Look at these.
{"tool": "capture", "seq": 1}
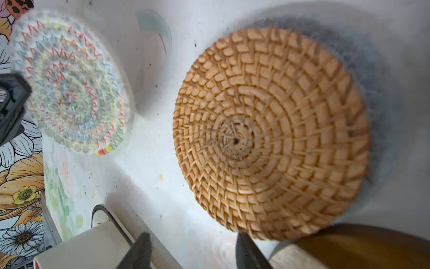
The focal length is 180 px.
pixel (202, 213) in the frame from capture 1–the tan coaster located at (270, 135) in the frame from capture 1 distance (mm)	83
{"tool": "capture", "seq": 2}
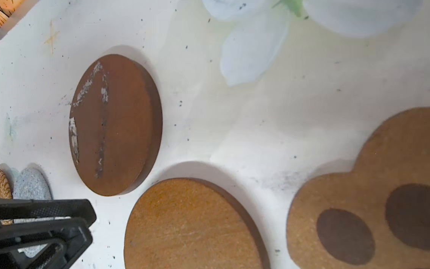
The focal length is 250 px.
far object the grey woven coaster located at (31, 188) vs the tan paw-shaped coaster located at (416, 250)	grey woven coaster
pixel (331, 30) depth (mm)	144
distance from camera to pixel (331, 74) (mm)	141
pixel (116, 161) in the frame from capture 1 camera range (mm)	214
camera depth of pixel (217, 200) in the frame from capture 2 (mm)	149
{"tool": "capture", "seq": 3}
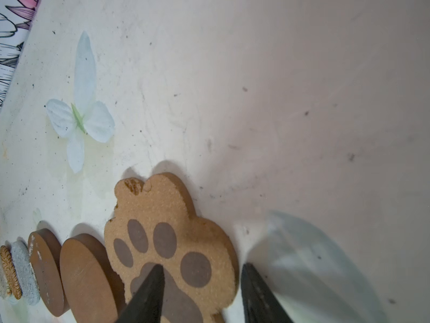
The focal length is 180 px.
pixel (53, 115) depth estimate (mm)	180
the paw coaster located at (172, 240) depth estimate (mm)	109
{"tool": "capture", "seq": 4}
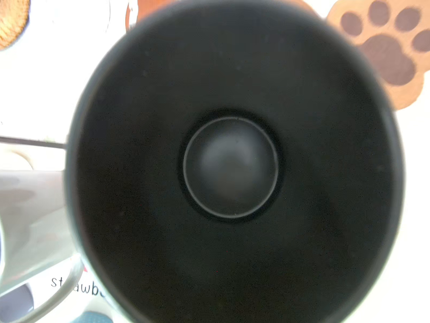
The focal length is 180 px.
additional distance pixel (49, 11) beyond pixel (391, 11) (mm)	60
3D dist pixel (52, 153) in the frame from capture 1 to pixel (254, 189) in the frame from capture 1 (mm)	486
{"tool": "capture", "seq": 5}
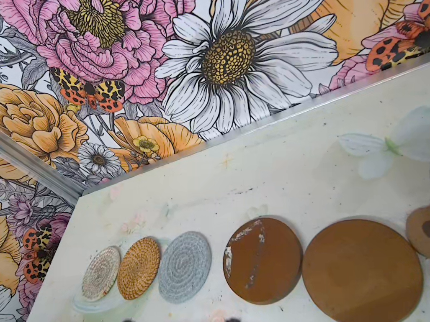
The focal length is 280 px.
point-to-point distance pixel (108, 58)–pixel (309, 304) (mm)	488
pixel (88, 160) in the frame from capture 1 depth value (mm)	265
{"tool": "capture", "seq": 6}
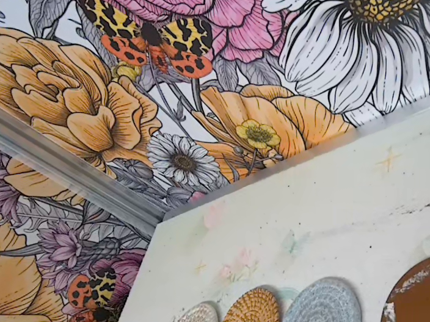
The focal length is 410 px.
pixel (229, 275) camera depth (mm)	562
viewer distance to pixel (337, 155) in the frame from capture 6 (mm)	519
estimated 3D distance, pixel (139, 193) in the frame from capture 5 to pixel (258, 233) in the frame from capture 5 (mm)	340
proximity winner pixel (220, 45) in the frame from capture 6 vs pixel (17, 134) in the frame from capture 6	pixel (220, 45) in the frame from capture 6
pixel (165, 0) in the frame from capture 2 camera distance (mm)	198
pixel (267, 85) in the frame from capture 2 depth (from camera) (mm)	155
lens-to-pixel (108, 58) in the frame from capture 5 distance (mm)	513
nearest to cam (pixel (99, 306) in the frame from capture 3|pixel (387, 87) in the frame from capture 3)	pixel (387, 87) in the frame from capture 3
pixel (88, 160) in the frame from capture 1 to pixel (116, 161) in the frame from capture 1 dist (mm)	93
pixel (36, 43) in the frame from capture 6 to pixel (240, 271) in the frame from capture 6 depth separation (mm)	115
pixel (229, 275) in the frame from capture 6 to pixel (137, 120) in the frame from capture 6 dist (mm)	279
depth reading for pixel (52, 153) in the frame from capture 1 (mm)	381
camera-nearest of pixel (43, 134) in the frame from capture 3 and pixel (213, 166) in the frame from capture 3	pixel (213, 166) in the frame from capture 3
